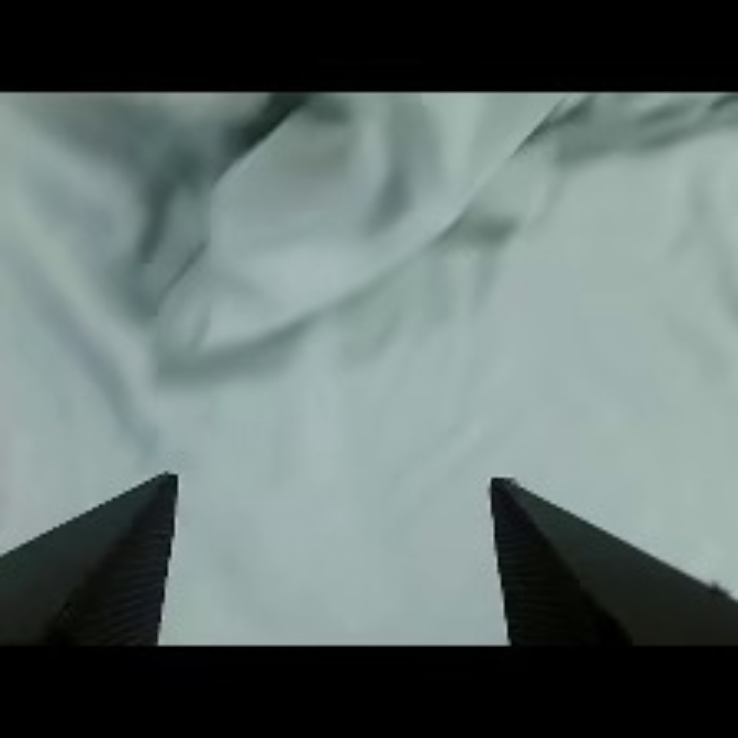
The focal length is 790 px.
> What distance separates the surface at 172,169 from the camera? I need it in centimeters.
About 27.4 cm from the camera.
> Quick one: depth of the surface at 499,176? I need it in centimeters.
I'd estimate 31.1 cm.
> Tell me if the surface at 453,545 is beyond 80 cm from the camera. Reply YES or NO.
NO
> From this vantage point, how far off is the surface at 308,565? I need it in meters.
The camera is 0.312 m from the surface at 308,565.
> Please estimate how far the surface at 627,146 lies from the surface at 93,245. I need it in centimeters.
Straight line: 21.6 cm.
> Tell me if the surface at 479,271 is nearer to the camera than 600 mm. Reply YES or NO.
YES
